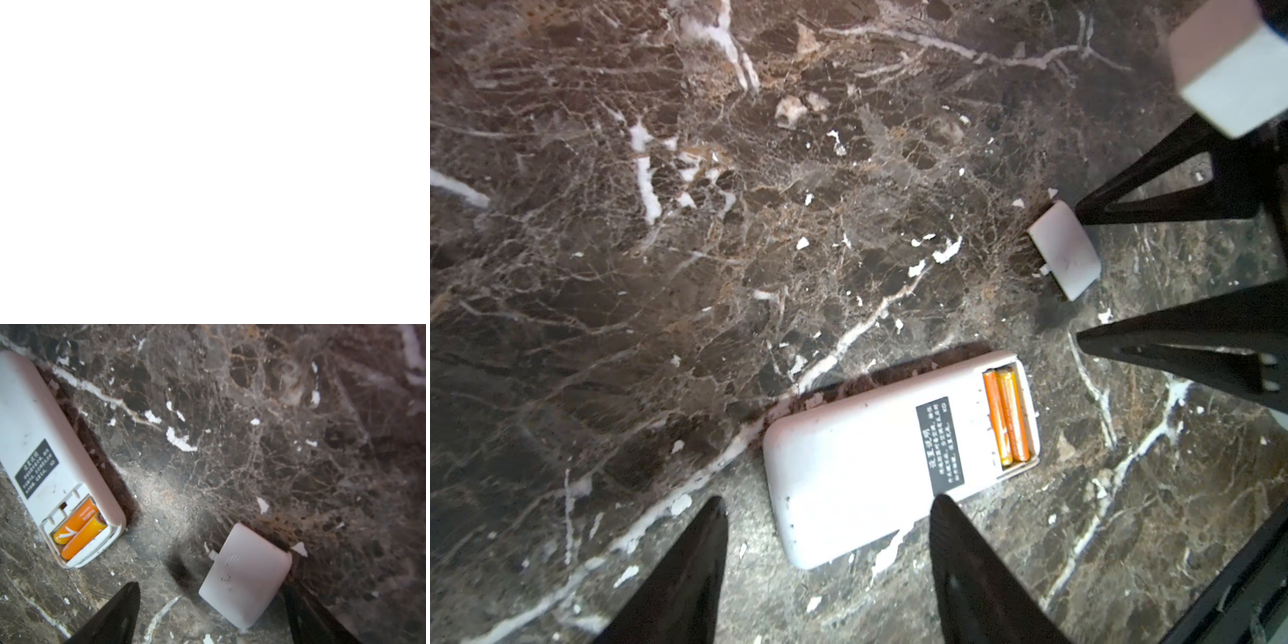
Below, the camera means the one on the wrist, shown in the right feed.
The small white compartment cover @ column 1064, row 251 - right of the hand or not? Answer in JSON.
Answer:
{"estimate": true}
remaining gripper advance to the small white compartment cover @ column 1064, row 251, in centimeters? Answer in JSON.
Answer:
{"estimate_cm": 14.1}
